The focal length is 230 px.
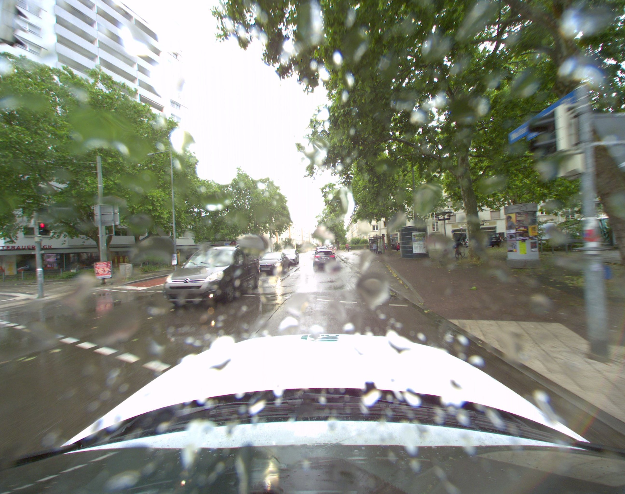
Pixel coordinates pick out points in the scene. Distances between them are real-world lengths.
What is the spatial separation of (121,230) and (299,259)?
28.6m

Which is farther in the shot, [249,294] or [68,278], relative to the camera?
[68,278]

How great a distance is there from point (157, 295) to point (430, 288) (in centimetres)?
786

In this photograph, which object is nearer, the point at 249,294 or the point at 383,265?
the point at 249,294

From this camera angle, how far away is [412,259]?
18957 mm

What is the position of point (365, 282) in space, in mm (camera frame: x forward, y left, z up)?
(10038, -2100, -1544)

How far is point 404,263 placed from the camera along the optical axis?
16809 mm

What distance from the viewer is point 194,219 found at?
43.3m

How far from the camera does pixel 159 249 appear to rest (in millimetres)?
45686

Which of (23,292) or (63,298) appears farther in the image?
(23,292)

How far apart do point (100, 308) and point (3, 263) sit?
32729mm

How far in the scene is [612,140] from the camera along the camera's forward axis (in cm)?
303

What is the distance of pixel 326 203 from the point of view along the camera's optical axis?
2648 cm

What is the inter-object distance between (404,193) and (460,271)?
1889 cm

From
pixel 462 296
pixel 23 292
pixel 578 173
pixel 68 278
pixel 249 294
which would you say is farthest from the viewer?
pixel 68 278

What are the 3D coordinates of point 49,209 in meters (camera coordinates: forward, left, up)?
(29.00, 33.18, 4.37)

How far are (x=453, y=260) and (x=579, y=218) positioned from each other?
1429 cm

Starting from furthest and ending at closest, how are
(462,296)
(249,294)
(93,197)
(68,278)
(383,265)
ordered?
(68,278) → (93,197) → (383,265) → (249,294) → (462,296)

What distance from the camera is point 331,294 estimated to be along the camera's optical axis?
292 inches

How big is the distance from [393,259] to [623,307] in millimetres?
16904

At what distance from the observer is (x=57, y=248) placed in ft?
108

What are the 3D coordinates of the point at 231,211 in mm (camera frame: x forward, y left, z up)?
(50662, 18474, 7250)

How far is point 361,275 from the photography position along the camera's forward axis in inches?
480
